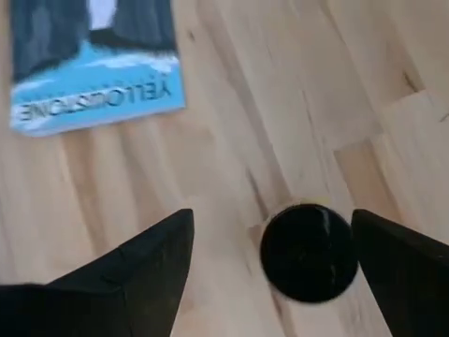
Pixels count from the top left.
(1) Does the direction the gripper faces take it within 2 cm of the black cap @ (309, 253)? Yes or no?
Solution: no
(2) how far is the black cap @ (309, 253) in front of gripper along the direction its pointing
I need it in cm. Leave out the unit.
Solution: 1.6
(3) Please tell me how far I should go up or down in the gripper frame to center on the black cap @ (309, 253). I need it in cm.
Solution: down 2.5
